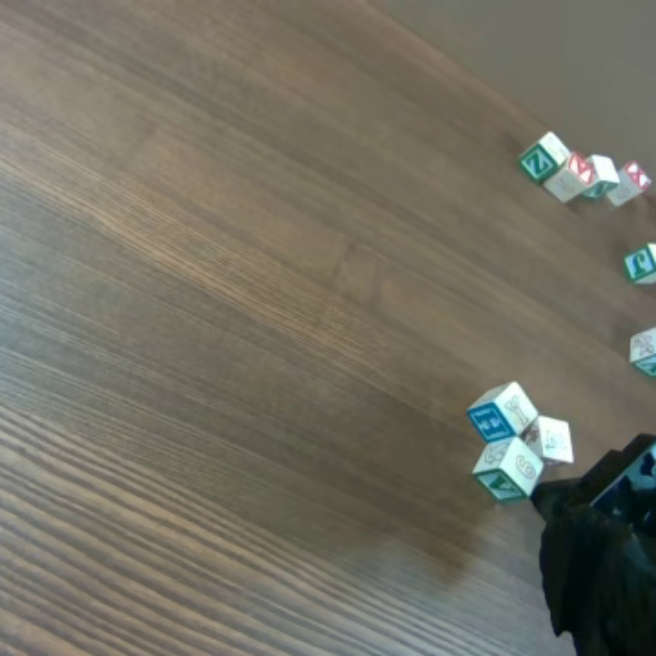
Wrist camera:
- Give me the range from the camera to the blue-edged cube @ (x=511, y=467).
A: 184.1 cm B: 400.2 cm C: 84.7 cm D: 39.0 cm
- D
- 40 cm forward along the gripper axis — would that still leave it short of the blue-lettered cube @ (x=502, y=412)?
A: No B: Yes
- A
- Looking down from my wrist, is the blue-lettered cube @ (x=502, y=412) off to my left?
A: No B: Yes
- A
- Must the jaws be moved left so they line up with the blue-edged cube @ (x=511, y=467)?
A: Yes B: No
- B
